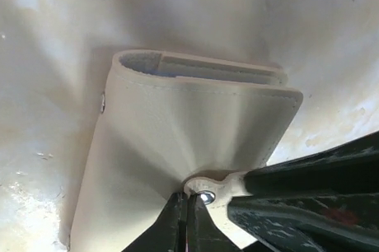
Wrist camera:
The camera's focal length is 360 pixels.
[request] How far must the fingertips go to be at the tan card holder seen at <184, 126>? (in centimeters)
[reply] 4.0cm
